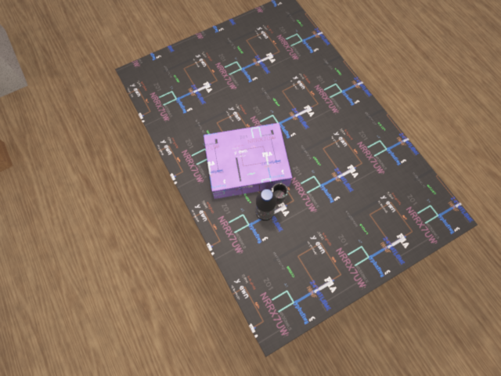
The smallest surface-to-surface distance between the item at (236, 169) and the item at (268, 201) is 1.6 in.
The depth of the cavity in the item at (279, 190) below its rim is 2.1 in.
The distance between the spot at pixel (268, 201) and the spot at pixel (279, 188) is 6.0 in.
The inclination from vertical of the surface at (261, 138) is 90 degrees.
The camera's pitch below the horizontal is 69 degrees.
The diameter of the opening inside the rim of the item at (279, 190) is 1.7 in.
